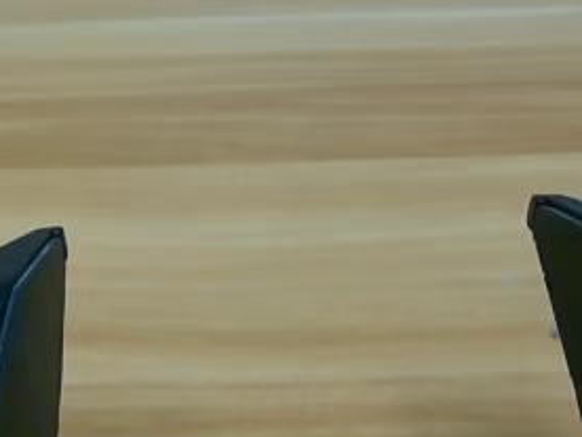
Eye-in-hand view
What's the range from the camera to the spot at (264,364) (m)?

~0.182 meters.

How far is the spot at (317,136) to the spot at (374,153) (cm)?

~1.7 centimeters.

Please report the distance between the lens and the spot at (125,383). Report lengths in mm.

~175 millimeters.

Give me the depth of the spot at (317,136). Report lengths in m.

~0.242 meters.

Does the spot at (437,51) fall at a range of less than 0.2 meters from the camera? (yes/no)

No.

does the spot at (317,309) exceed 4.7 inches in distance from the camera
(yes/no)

Yes.

